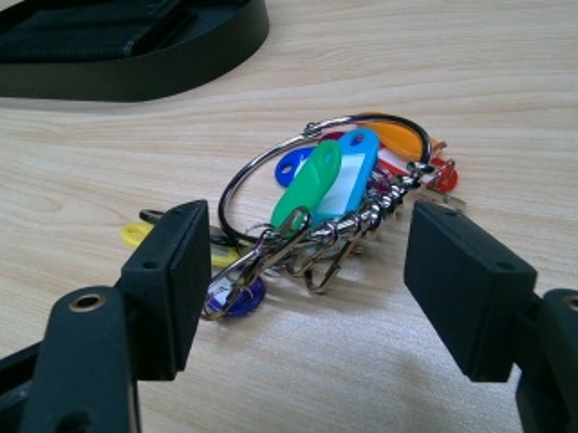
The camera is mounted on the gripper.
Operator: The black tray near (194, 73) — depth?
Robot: 24.8 centimeters.
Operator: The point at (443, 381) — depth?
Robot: 11.3 centimeters.
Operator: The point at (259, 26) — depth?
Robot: 26.9 centimeters.
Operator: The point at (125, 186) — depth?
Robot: 20.2 centimeters.
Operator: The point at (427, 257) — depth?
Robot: 9.4 centimeters.
